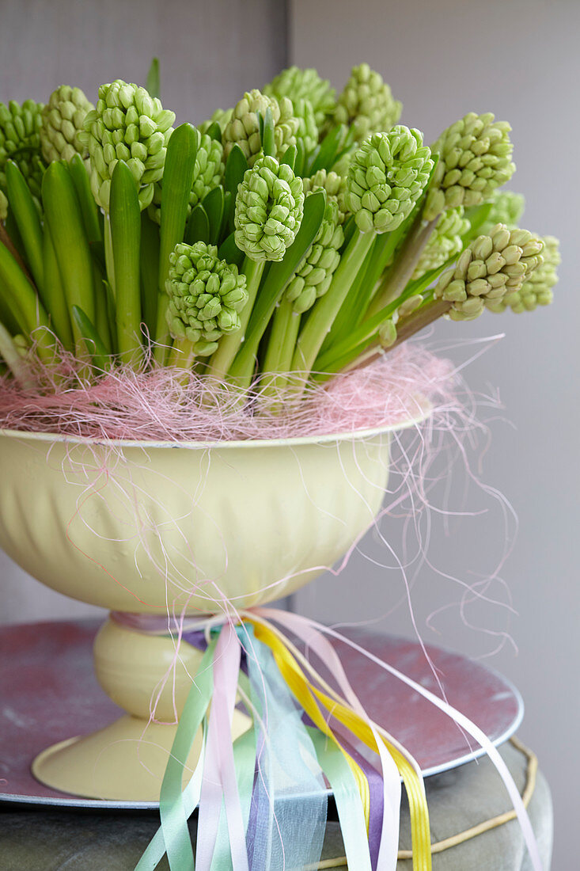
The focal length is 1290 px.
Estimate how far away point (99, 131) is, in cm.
69.8
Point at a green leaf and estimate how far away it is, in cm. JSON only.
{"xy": [126, 263], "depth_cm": 73.0}
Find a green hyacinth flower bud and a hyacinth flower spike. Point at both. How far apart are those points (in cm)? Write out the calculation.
Green hyacinth flower bud: pixel (126, 138), depth ≈ 69.5 cm
Hyacinth flower spike: pixel (373, 214), depth ≈ 70.4 cm
Gap across the image ≈ 13.9 cm
Depth gap = 70.4 - 69.5 = 0.9 cm
Distance = √(gap across the image² + depth gap²) = √(13.9² + 0.9²) = 13.9 cm
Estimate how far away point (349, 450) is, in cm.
78.0
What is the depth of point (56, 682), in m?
1.02
